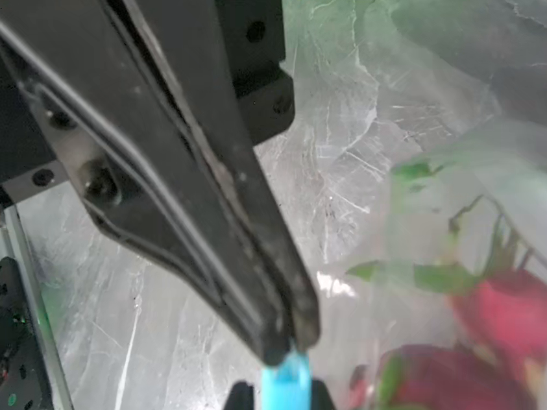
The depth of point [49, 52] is 7.7 centimetres.
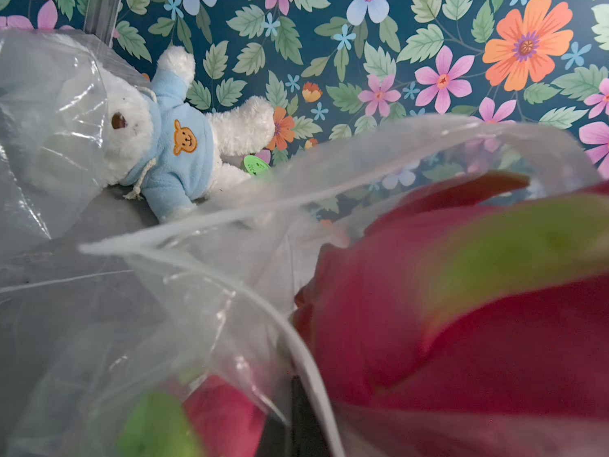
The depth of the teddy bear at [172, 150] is 32.4 centimetres.
